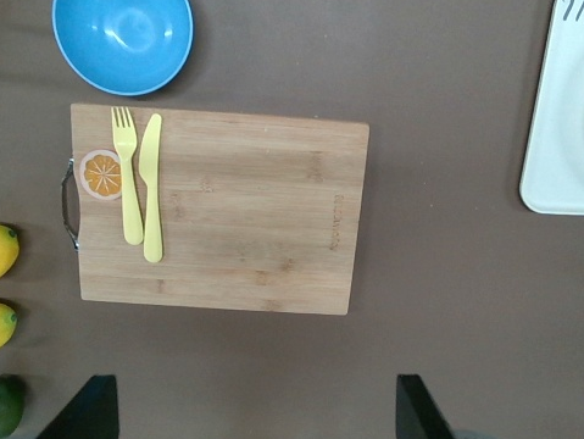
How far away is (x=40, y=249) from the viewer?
1.854 ft

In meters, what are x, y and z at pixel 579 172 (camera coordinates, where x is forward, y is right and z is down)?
(0.558, 0.341, -0.056)

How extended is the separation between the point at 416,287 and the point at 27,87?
0.51m

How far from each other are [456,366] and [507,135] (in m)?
0.31

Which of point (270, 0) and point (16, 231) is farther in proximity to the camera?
point (16, 231)

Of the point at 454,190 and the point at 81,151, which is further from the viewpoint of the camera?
the point at 454,190

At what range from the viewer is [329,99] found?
52.5cm

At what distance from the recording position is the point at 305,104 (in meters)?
0.53

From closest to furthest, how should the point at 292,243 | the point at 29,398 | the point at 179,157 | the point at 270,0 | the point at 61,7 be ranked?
the point at 61,7, the point at 270,0, the point at 179,157, the point at 292,243, the point at 29,398

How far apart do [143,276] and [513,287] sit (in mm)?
462

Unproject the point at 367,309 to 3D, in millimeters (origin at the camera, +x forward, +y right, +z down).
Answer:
(605, 96, 113)

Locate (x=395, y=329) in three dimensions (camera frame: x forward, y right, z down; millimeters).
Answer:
(615, 134, 142)

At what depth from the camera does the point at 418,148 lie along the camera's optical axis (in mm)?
545

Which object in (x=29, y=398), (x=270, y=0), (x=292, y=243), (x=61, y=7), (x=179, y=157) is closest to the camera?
(x=61, y=7)

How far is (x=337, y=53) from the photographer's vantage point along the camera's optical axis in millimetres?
510

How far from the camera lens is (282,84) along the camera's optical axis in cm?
51.9

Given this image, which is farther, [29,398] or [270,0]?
[29,398]

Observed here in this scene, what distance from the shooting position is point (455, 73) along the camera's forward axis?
0.52m

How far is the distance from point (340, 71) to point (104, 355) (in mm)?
460

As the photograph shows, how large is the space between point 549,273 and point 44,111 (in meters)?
0.63

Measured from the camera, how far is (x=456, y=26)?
19.92 inches

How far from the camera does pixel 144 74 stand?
1.607 ft

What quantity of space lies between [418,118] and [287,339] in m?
0.32
